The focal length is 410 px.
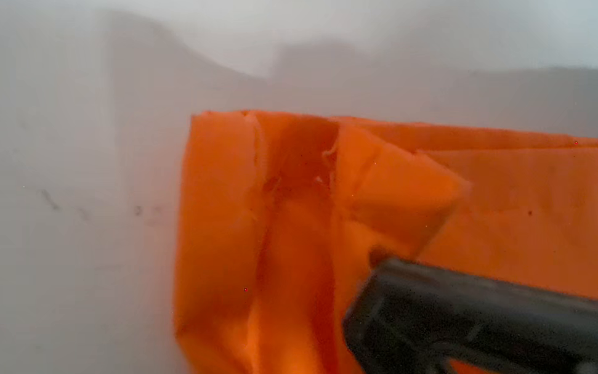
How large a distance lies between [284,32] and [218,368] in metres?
0.08

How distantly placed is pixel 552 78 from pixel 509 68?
0.099 ft

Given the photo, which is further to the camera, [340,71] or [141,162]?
[340,71]

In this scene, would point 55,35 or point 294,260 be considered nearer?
point 55,35

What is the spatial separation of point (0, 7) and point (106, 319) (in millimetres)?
58

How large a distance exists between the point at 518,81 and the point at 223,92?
125 millimetres

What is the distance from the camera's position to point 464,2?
0.15m

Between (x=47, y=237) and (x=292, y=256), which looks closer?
(x=47, y=237)

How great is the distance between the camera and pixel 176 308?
8.5 cm

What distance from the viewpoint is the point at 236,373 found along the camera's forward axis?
8.7cm

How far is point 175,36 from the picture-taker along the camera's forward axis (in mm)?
88

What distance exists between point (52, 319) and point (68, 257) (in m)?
0.01

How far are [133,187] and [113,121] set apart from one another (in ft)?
0.04

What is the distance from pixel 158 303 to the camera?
83 millimetres

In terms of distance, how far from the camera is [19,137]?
7.0 centimetres

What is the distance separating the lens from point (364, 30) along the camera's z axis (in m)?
0.12

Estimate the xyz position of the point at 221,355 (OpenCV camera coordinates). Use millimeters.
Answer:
(-17, 34, 86)

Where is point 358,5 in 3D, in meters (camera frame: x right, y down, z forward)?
(0.016, -0.048, 0.121)

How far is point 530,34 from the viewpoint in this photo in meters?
0.18

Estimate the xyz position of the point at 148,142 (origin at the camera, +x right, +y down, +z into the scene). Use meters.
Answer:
(-0.032, -0.009, 0.083)

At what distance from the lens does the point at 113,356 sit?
7.7 cm

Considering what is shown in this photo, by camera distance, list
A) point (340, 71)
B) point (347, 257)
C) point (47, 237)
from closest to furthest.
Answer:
point (47, 237) → point (347, 257) → point (340, 71)

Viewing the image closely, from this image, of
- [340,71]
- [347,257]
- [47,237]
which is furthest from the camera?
[340,71]
